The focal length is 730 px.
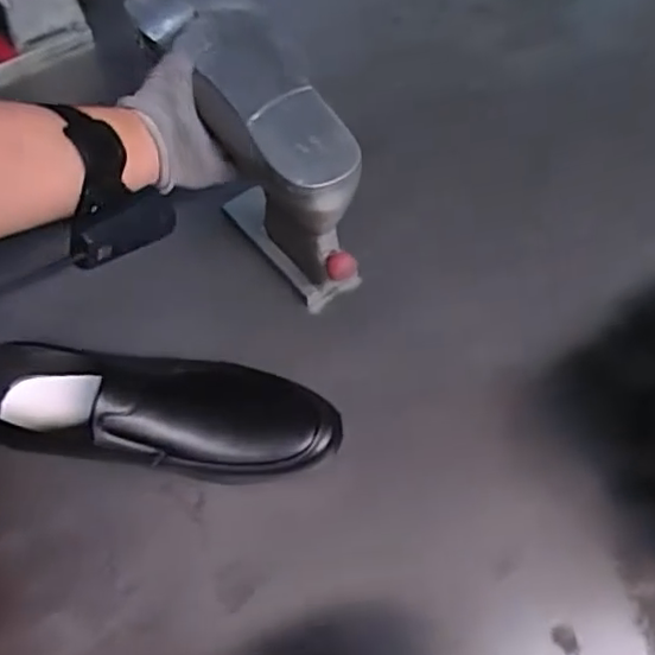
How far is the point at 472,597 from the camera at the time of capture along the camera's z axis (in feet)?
1.751

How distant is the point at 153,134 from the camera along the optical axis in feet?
1.716

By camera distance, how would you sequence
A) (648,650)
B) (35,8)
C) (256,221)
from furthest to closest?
(35,8)
(256,221)
(648,650)

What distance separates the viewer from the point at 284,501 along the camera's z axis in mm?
580

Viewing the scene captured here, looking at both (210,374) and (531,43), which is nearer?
(210,374)

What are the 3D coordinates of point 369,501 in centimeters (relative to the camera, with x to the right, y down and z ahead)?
(3.3, 13.7, 58.4)

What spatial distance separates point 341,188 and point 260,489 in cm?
24.4

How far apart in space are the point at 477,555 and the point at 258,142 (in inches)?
13.73

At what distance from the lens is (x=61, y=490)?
1.961ft

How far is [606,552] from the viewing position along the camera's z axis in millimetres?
559

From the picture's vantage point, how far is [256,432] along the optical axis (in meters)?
0.554

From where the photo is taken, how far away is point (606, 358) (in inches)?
24.42

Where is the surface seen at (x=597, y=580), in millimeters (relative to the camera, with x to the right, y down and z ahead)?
(199, 186, 548)

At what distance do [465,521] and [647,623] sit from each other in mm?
142

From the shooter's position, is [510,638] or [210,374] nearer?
[510,638]

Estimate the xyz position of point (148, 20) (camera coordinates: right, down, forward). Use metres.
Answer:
(-0.147, -0.252, 0.595)

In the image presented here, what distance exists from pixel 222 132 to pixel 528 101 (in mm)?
464

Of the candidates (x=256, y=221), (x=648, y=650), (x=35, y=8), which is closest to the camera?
(x=648, y=650)

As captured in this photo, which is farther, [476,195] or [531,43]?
[531,43]

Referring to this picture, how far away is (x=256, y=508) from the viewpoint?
0.575m

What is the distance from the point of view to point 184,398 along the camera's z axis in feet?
1.827

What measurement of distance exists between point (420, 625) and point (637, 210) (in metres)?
0.436

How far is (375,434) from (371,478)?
0.038 m
